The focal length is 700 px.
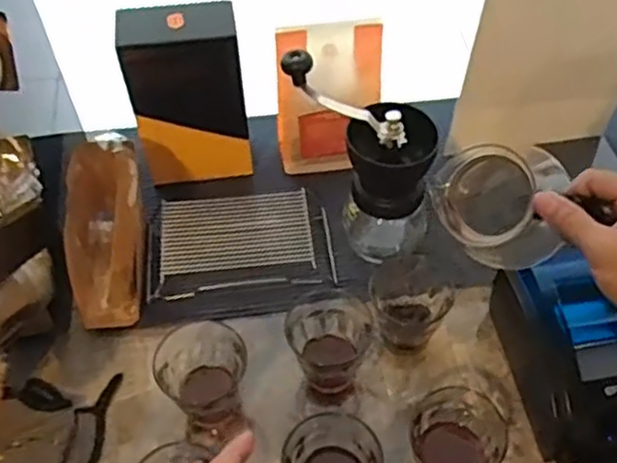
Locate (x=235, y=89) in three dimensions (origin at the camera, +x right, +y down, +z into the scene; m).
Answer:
(-0.076, -0.149, 0.749)

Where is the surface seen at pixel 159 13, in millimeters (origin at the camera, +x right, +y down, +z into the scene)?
(-147, -215, 711)

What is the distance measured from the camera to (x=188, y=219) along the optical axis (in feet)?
2.46

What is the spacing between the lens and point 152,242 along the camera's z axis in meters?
0.76

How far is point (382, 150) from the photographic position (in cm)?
66.8

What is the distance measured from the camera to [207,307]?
741 mm

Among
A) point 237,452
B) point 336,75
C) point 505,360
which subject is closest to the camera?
point 237,452

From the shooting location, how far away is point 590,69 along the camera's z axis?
0.78 metres

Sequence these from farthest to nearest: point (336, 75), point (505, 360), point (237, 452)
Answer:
point (336, 75), point (505, 360), point (237, 452)

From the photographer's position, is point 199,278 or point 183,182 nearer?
point 199,278

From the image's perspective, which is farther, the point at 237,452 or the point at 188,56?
the point at 188,56

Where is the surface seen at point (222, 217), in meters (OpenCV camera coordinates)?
(-0.090, -0.015, 0.757)

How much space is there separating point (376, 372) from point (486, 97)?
31.2cm

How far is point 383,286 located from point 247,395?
0.605ft

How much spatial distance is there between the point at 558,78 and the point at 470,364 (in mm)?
336

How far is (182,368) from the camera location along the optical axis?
66.6 centimetres

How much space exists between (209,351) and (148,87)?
26.9 cm

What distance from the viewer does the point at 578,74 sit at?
78.2 cm

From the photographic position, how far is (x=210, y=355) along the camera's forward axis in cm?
67.9

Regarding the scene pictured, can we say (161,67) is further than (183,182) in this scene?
No

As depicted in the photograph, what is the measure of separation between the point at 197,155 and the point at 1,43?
23.5cm

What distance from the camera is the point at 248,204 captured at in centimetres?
76.6

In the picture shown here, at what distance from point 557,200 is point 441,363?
0.28 m
